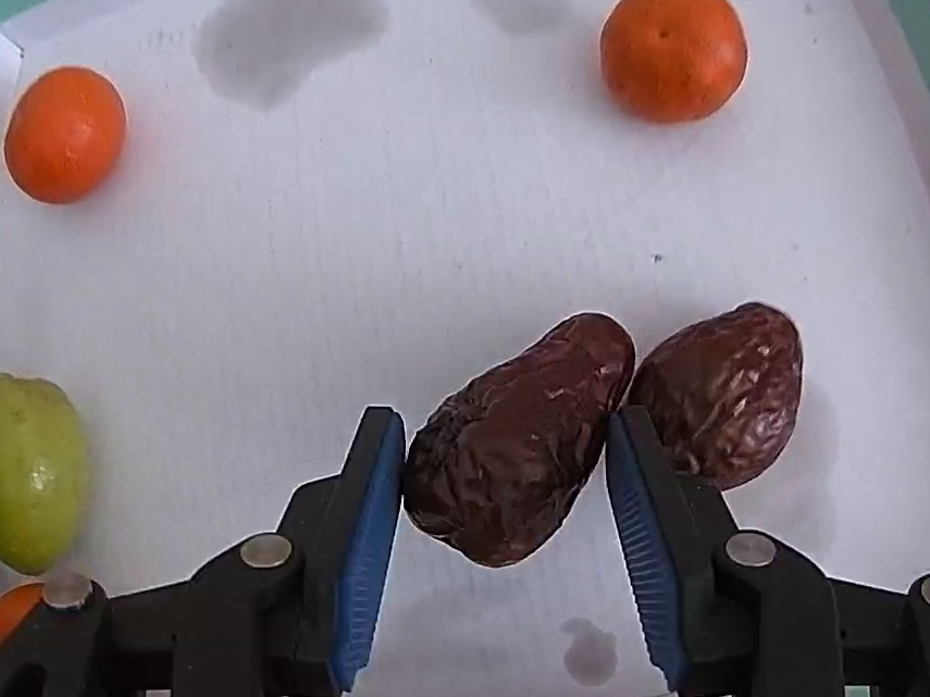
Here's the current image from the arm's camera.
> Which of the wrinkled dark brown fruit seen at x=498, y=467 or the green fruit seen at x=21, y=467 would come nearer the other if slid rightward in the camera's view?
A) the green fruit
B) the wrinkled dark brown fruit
A
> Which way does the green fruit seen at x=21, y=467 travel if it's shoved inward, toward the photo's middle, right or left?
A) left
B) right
B
